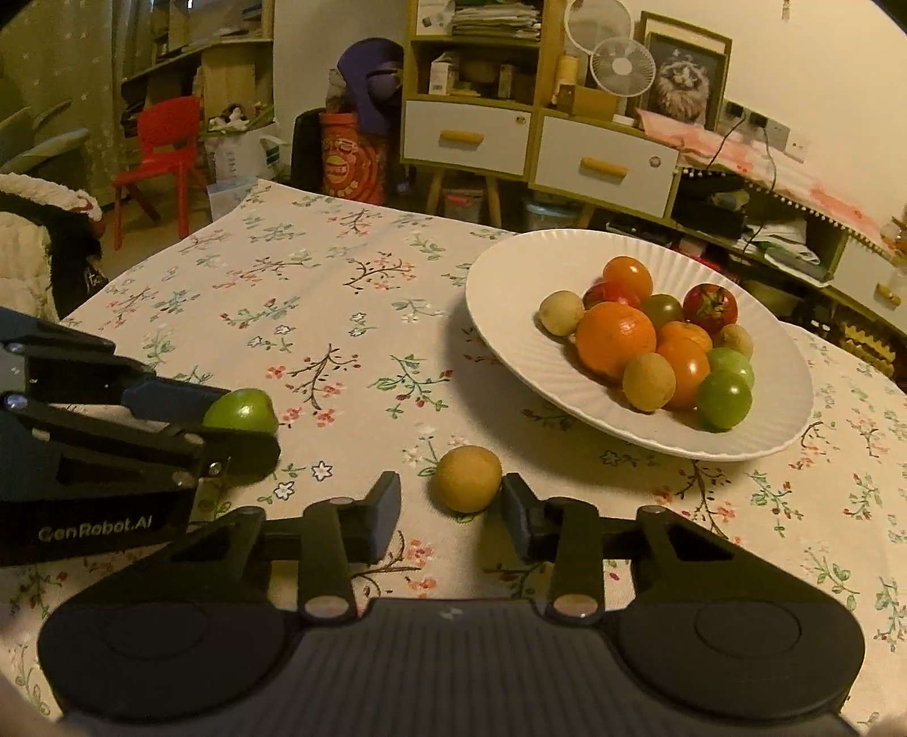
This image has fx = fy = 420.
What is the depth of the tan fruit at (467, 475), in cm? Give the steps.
True span: about 2.8 cm
Edges: (454, 513), (479, 446)
Apparent span = sqrt((479 - 454)^2 + (513 - 446)^2) = 72 px
Distance = focal length * true span / apparent span = 420 * 2.8 / 72 = 16.3 cm
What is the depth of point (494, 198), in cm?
114.8
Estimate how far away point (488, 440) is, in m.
0.191
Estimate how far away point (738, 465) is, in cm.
18.3
